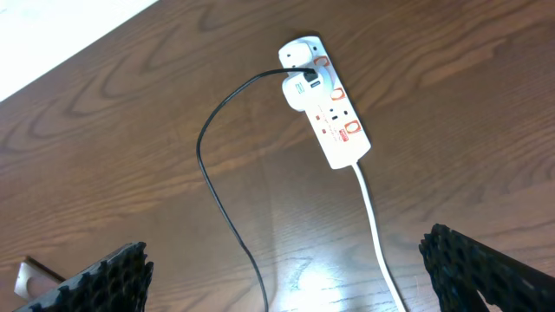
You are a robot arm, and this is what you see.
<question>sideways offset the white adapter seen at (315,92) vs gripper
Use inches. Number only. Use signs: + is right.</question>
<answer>2.1</answer>
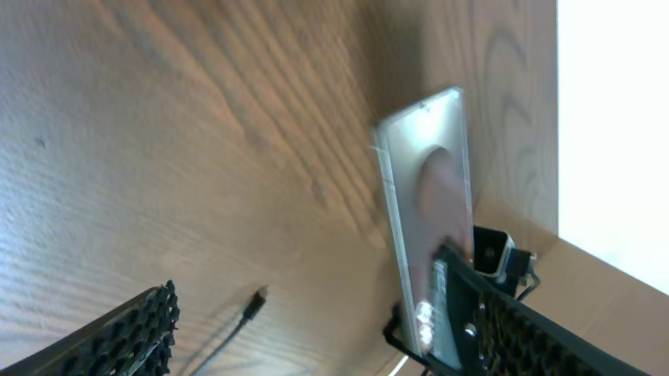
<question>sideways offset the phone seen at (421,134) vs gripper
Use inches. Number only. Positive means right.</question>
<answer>1.8</answer>
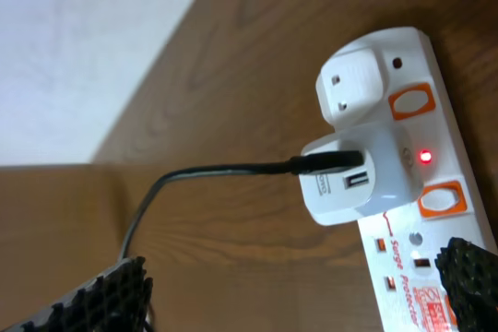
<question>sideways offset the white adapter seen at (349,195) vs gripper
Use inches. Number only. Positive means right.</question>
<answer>1.3</answer>
